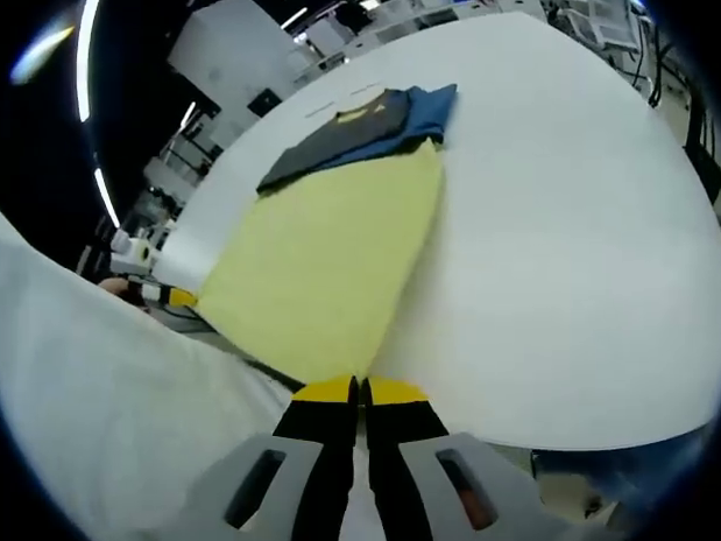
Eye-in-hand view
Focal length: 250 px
By what amount is the point at (x=174, y=301) deeper than the point at (x=294, y=367)?
12.9 centimetres behind.
Would you say the point at (x=489, y=430) or the point at (x=489, y=81) is farther from the camera?
That would be the point at (x=489, y=81).
I'd like the distance from the camera to the point at (x=389, y=72).
It's 44.7 centimetres away.
How far away from the viewer does the point at (x=391, y=363) sit?
Roughly 15.3 centimetres from the viewpoint.
Depth estimate for the point at (x=545, y=328), please.
Estimated at 10.7 centimetres.
In three-dimensional space, how far apart are the point at (x=389, y=72) and the point at (x=545, y=328)?
60.8 centimetres
Estimate the real-world distance between the point at (x=174, y=301) and the point at (x=489, y=81).
57.6 centimetres
